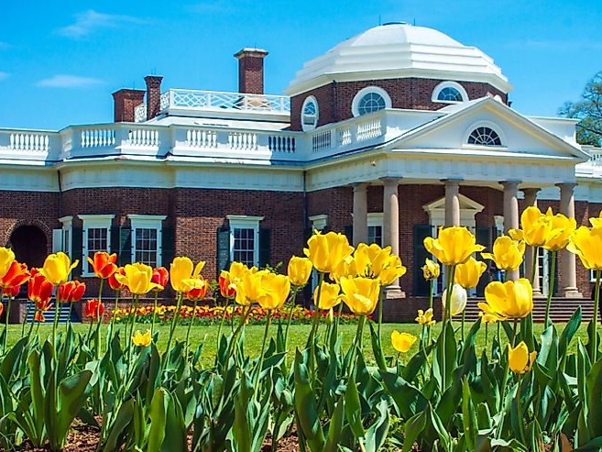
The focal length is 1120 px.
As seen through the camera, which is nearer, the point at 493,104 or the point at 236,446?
the point at 236,446

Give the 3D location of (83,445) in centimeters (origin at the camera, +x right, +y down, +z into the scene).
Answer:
(-123, 124, 637)

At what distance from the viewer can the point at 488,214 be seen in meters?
36.0

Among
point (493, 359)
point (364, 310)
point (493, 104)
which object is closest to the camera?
point (364, 310)

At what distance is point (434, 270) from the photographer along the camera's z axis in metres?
6.75

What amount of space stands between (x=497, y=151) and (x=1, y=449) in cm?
2796

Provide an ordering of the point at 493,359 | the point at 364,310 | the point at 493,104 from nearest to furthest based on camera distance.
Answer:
1. the point at 364,310
2. the point at 493,359
3. the point at 493,104

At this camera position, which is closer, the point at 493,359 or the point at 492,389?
the point at 492,389

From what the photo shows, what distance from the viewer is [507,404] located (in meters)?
5.18

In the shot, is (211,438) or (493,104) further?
(493,104)

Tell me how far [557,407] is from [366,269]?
1.25m

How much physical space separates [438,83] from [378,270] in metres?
31.2

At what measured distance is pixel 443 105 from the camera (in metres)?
36.3

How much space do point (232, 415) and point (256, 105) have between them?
40.6 m

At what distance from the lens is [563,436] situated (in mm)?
4736

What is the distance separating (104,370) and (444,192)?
92.5 feet

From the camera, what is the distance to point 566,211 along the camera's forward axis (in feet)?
112

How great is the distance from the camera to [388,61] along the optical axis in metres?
36.5

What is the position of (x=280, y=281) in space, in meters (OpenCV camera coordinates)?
(-0.10, 0.26, 5.31)

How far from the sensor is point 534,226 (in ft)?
17.9

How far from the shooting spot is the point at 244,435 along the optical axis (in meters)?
5.10

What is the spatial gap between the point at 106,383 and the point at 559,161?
2888 centimetres

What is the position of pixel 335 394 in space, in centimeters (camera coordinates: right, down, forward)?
(18, 89, 593)
